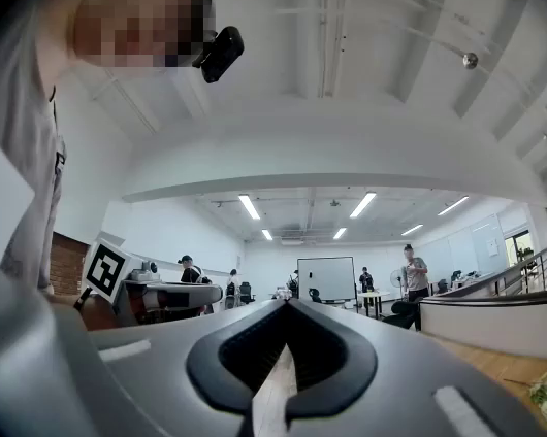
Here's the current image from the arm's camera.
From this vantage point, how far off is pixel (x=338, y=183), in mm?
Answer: about 1496 mm
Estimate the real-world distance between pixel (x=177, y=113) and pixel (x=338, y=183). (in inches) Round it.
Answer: about 104 in
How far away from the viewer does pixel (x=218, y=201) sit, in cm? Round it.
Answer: about 399 cm
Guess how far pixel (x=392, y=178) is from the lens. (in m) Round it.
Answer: about 1.31 m
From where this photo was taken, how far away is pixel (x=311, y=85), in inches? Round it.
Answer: about 64 in
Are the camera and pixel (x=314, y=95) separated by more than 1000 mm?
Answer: yes
